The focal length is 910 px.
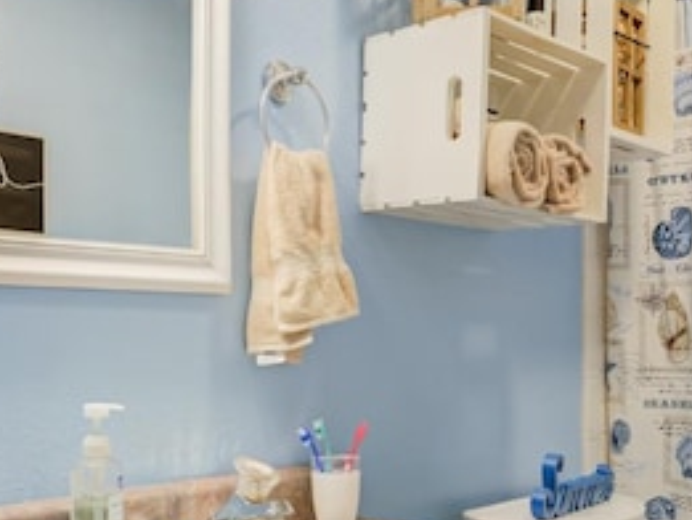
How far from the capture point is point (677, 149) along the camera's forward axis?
7.39 ft

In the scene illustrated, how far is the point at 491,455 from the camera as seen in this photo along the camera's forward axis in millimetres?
1881

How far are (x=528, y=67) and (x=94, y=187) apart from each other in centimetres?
91

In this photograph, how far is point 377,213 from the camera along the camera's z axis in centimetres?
160

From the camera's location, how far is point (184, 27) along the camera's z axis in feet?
4.16

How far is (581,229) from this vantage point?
2260 millimetres

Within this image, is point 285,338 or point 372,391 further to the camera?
point 372,391

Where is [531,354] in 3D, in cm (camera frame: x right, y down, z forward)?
(39, 21, 205)

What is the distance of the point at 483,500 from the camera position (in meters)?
1.84

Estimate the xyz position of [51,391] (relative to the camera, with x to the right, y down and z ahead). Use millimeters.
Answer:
(-360, 161, 1061)

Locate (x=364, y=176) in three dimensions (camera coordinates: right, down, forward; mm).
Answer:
(26, -140, 1573)

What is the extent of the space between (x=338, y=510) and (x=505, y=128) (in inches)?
25.7

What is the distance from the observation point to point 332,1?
1.54 metres

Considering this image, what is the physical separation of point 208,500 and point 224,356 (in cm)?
21

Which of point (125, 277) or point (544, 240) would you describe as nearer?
point (125, 277)

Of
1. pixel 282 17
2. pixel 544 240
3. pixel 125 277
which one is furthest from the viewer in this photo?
pixel 544 240

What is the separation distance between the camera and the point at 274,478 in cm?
119

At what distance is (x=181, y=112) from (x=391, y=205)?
43cm

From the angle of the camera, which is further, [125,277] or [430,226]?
[430,226]

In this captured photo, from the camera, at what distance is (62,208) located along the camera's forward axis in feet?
3.57

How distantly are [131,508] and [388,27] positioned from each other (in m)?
0.97

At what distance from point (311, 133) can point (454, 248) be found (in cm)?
46

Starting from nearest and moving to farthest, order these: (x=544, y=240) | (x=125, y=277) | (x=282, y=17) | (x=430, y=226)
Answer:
(x=125, y=277)
(x=282, y=17)
(x=430, y=226)
(x=544, y=240)
